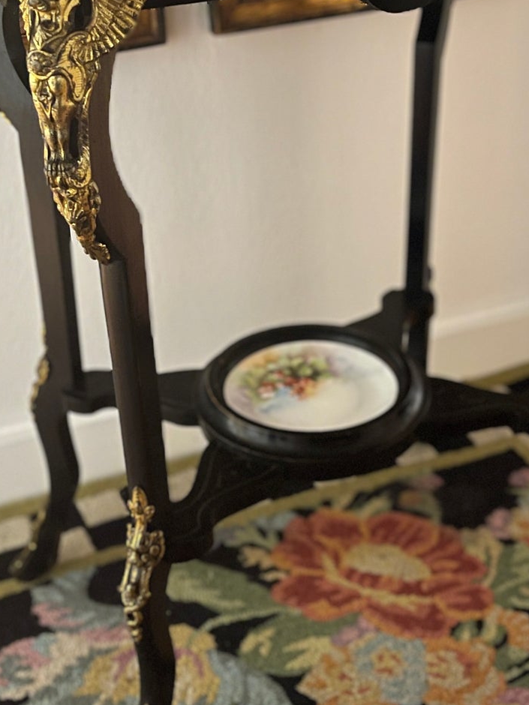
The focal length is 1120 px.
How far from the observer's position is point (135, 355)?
129 cm

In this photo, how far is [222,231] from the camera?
2.01 m

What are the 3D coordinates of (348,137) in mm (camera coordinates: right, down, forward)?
(154, -393, 2020)

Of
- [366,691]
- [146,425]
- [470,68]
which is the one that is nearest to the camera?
[146,425]

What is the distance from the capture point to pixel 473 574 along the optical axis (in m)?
1.89

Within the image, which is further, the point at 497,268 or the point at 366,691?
the point at 497,268

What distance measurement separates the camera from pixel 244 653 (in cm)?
176

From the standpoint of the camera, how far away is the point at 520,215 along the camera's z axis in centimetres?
226

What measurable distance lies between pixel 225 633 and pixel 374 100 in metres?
0.95

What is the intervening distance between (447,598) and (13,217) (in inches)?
37.3

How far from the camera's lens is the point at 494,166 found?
218 cm

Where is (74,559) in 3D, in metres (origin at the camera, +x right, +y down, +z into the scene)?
(-0.33, 0.35, 1.97)

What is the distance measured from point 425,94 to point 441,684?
0.92m

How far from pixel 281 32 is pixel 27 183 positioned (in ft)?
1.77

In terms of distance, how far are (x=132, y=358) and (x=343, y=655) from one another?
0.70 metres

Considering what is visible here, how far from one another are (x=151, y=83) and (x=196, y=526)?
0.76 m

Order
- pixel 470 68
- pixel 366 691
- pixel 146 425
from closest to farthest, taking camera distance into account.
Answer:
1. pixel 146 425
2. pixel 366 691
3. pixel 470 68

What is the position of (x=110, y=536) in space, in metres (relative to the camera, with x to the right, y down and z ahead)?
(-0.27, 0.32, 2.01)

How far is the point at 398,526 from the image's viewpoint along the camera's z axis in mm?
2003

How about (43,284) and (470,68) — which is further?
(470,68)

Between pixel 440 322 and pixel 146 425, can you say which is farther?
pixel 440 322

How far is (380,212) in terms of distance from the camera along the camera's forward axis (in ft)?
7.02

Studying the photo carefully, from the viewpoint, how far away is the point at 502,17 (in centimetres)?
202
